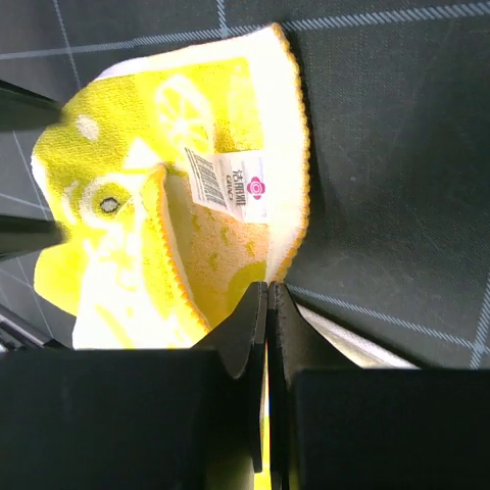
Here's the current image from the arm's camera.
Q1. How wide is the small white label at (227, 181), for grasping purposes? Measure in millimeters. Just the number.
A1. 26

